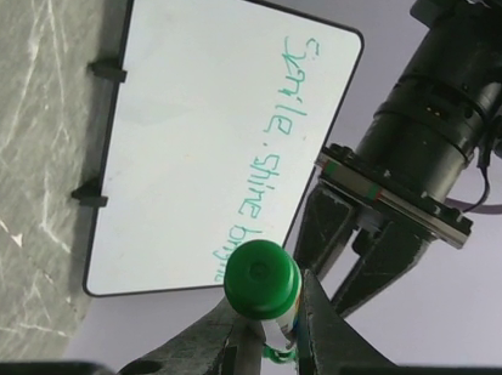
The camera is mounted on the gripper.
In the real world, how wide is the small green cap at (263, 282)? 1.7 centimetres
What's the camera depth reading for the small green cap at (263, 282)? 10.2 centimetres
